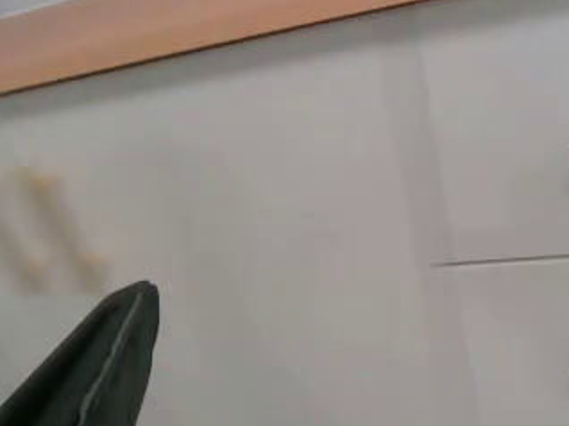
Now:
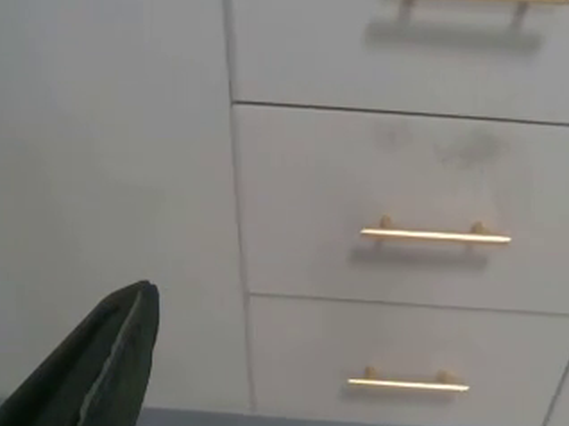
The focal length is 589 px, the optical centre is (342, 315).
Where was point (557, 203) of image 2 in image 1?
out of view
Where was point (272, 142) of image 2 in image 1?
[481, 298]
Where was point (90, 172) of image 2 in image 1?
[308, 339]
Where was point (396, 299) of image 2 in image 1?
out of view
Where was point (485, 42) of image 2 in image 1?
out of view
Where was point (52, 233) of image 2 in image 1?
[279, 388]
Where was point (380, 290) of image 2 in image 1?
out of view
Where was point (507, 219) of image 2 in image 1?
out of view
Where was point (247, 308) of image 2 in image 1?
out of view
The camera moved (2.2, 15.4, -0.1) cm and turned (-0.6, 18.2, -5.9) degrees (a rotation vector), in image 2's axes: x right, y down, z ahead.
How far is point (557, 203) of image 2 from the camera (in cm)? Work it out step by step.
Match in image 1: out of view, so can't triangulate
Depth by eye ≈ 62.0 cm
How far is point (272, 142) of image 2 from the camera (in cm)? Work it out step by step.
Match in image 1: (481, 298)
Lens distortion: small
Without the rotation = (481, 298) rotated by (0.6, -18.2, 5.9) degrees = (293, 297)
Shift in y = 297 − 142 = 155 px
Pixels from centre = 297 − 315 = -18 px
Depth = (focal length × move down − pixels from centre × move ahead) ÷ shift = (589 × 15.4 − (-18) × (-0.1)) ÷ 155 = (9070.6 − 1.8) ÷ 155 = 9068.8 ÷ 155 = 58.5 cm
